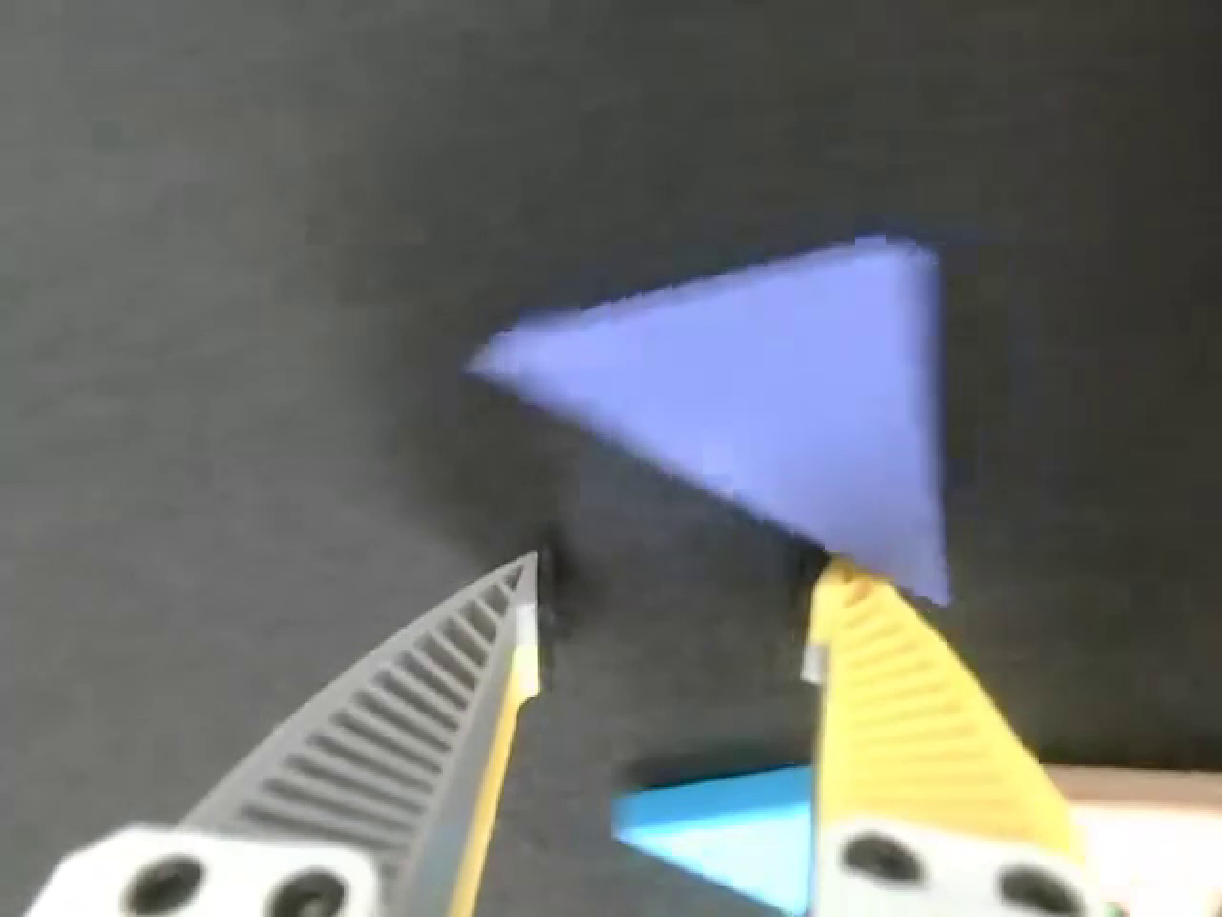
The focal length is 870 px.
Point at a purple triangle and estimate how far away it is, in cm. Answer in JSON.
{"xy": [783, 394], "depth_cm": 9.9}
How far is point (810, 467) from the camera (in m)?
0.103
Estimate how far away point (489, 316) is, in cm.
9.4
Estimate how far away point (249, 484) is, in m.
0.103
